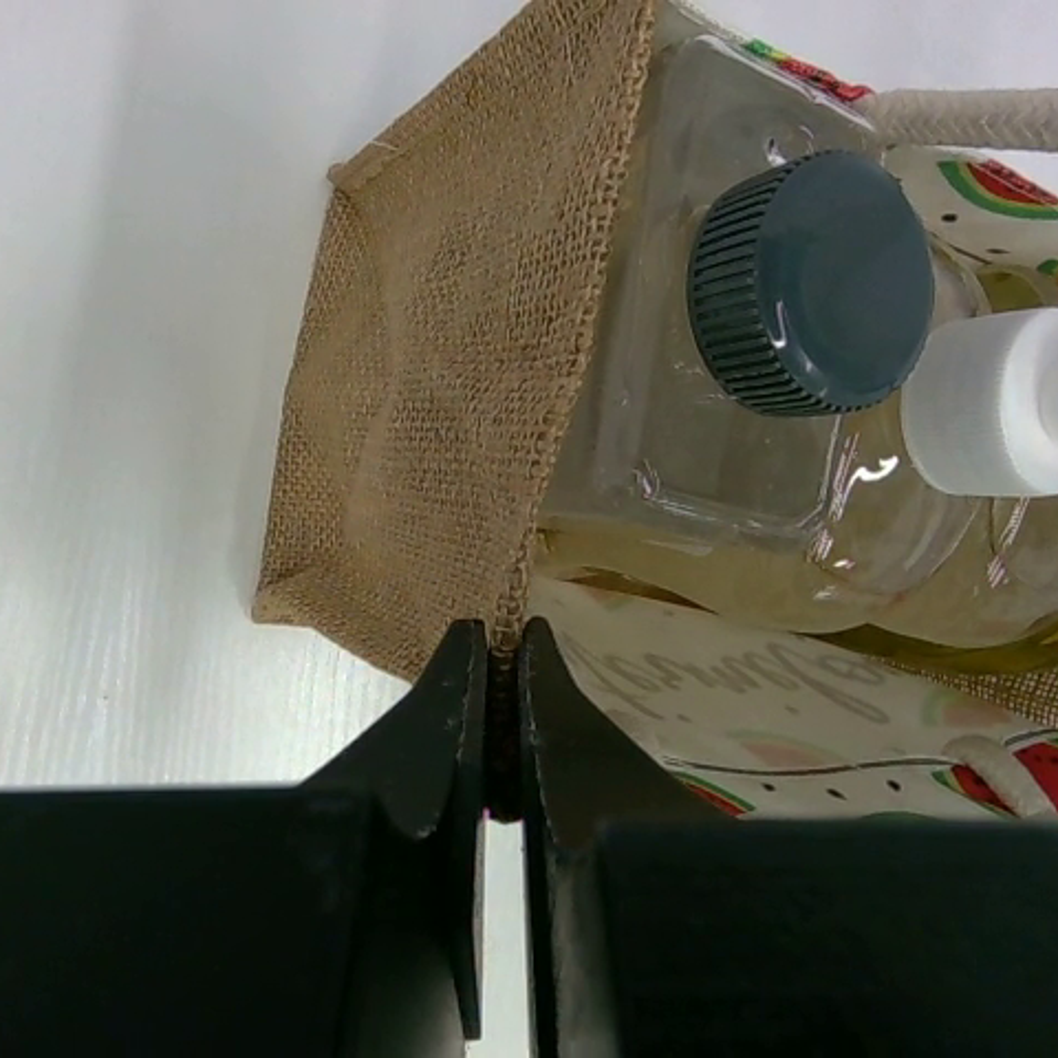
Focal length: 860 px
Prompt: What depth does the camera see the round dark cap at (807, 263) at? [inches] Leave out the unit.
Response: 4.5

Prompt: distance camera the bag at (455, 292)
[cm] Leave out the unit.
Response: 17.1

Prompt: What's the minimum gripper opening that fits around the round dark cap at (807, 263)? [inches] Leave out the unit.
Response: 1.4

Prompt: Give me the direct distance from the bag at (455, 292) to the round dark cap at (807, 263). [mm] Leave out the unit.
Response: 77

